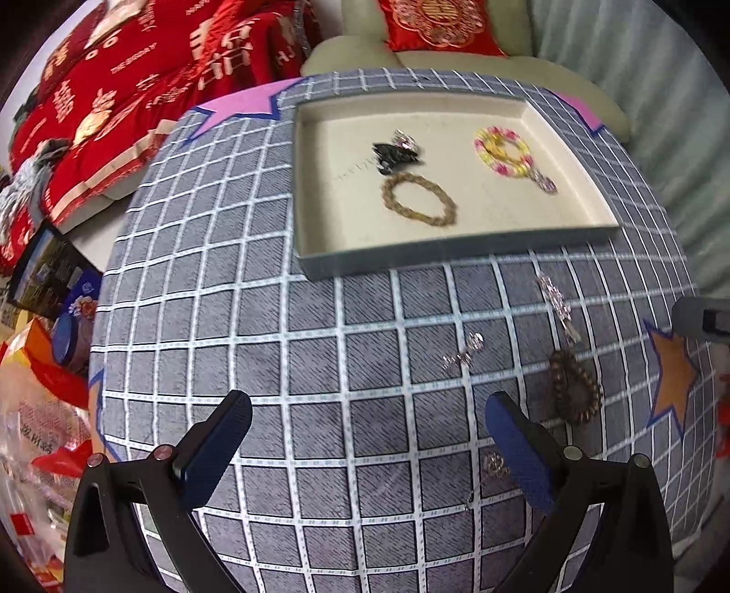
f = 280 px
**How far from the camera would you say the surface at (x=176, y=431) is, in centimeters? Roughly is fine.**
It's 16cm away.

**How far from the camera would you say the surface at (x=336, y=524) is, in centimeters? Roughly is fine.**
It's 14cm away.

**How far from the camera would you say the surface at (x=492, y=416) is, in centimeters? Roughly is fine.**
It's 10cm away.

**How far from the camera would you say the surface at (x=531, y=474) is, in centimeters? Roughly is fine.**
It's 6cm away.

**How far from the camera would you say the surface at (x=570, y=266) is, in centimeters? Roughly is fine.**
It's 20cm away.

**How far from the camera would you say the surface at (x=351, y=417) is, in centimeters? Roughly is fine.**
It's 17cm away.

